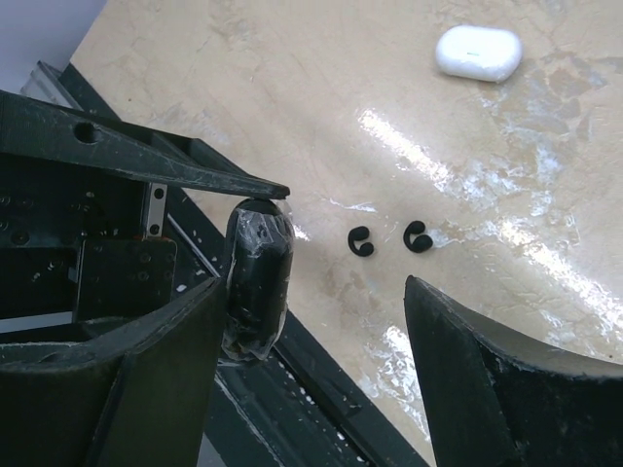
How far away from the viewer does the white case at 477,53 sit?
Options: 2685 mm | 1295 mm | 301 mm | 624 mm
301 mm

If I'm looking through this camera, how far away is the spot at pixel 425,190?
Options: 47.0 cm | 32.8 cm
32.8 cm

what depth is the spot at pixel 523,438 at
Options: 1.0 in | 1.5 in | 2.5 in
2.5 in

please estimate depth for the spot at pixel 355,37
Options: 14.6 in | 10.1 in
14.6 in

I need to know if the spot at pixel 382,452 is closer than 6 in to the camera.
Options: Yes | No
No

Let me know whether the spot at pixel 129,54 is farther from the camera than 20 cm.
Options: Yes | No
Yes

